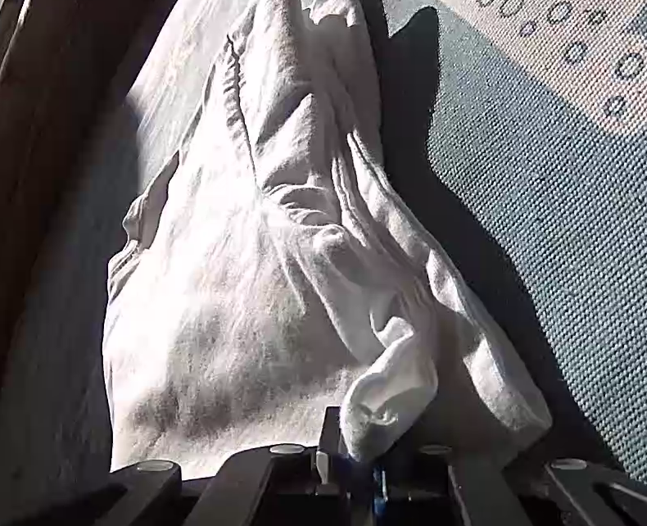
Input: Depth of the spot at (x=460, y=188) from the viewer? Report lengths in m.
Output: 0.166
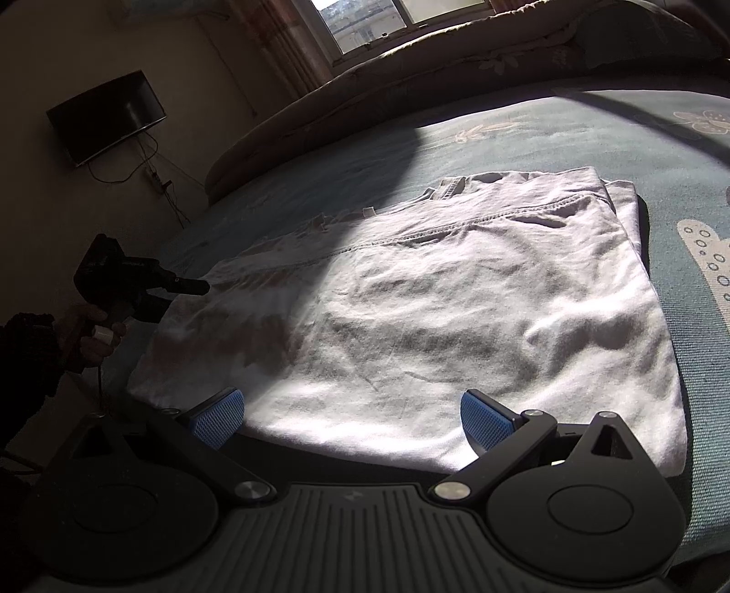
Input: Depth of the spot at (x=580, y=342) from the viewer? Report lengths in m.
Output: 0.132
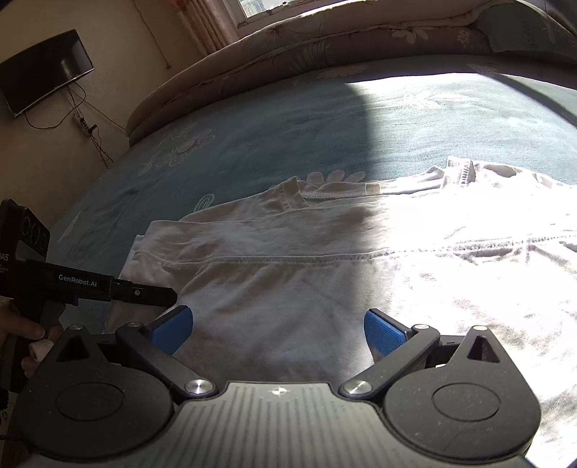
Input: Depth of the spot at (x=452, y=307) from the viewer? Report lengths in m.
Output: 0.127
